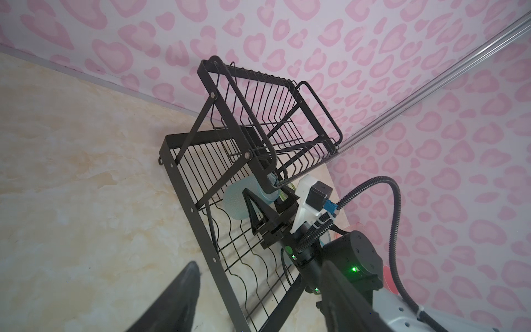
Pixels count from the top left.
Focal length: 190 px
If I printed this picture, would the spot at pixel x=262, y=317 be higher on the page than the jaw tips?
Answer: No.
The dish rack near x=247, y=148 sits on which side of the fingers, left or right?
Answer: Left!
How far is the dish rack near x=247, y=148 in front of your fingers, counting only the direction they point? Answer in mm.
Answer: 162 millimetres more.
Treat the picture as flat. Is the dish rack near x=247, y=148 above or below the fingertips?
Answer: In the picture, the dish rack near x=247, y=148 is above the fingertips.
